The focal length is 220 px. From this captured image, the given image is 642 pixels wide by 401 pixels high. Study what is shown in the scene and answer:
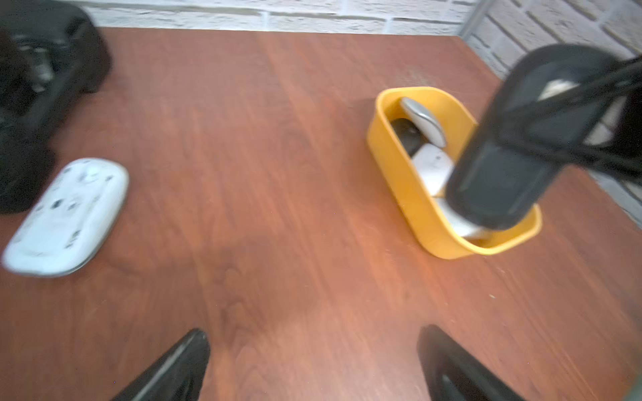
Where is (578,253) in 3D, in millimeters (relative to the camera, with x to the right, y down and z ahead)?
(432, 74, 371)

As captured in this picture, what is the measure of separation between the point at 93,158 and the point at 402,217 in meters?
0.370

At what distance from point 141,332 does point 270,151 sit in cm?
22.9

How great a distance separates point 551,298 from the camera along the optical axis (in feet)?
1.045

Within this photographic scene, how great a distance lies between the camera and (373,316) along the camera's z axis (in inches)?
9.83

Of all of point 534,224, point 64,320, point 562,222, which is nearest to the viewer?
point 64,320

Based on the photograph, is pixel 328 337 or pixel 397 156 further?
pixel 397 156

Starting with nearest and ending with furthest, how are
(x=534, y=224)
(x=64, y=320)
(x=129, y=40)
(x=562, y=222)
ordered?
1. (x=64, y=320)
2. (x=534, y=224)
3. (x=129, y=40)
4. (x=562, y=222)

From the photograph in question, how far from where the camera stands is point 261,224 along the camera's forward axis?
0.876 feet

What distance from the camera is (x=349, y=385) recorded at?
216 millimetres

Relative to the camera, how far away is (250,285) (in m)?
0.235

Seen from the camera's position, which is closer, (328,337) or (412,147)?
(328,337)

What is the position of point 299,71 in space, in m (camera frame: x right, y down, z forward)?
(-0.032, -0.229, 0.413)

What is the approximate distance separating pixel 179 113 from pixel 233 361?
0.297 m

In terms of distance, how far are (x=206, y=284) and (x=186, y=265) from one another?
28mm

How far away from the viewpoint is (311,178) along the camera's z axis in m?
0.312

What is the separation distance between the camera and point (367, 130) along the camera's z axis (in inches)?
15.00

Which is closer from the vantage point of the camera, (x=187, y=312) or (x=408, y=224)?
(x=187, y=312)

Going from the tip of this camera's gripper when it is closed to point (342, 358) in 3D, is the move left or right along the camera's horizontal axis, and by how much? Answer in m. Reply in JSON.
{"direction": "right", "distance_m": 0.026}

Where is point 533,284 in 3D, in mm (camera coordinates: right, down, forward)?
(311, 107, 322)

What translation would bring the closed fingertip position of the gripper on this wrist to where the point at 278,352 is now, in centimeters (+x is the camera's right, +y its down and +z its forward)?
(-3.7, 8.1, 12.0)

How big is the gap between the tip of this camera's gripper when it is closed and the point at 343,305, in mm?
164

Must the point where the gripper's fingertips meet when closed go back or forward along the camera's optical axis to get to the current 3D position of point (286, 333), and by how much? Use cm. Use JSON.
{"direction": "forward", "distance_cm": 12.8}

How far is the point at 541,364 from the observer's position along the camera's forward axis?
0.272 metres

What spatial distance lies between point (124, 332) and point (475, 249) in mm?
350

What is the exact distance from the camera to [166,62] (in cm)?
34.8
